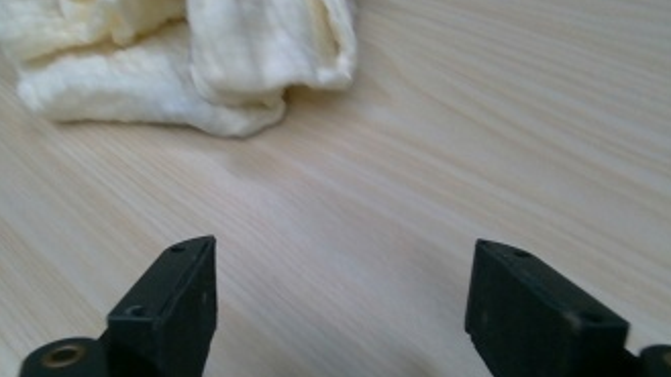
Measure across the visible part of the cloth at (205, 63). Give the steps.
True size ≈ 14.2 cm
Edges: (13, 63), (355, 63)
Size in pixels = 355 - 13 = 342 px
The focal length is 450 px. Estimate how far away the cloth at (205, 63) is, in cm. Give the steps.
Distance = focal length × true size / size in pixels = 450 × 14.2 / 342 = 18.7 cm
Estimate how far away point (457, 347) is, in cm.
12.4
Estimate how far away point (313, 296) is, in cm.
13.4
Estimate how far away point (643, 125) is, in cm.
16.7
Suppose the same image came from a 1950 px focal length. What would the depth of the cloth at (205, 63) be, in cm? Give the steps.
Distance = focal length × true size / size in pixels = 1950 × 14.2 / 342 = 81.0 cm
